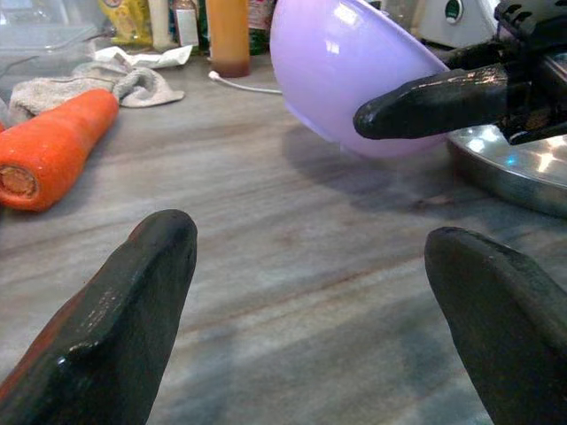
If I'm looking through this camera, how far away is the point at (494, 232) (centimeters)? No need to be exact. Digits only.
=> 20
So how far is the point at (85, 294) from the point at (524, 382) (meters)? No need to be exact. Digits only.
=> 0.08
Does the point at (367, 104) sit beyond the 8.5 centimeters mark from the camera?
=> Yes
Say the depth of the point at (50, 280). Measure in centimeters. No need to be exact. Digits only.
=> 16
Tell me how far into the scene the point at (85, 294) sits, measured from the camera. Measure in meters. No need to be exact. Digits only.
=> 0.06
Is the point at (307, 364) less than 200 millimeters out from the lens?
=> Yes
